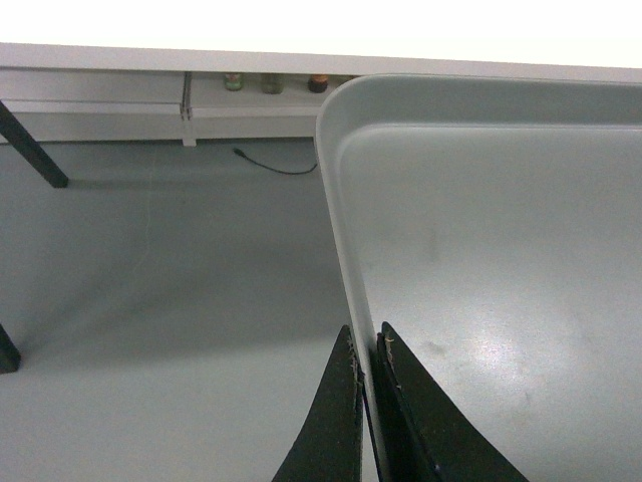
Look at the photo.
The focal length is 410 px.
1. What distance is the point at <233, 104> from the camera at? (Unit: cm)
128.4 cm
2. Find the depth of the silver tray at <502, 252>. (Unit: cm)
12.8 cm
3. How far apart are the point at <607, 346> and the silver tray at <502, 252> in real space, point to point? (Unit: cm)
3.9 cm
4. Distance of the point at <607, 346> from the lens? (Unit: cm)
11.4 cm
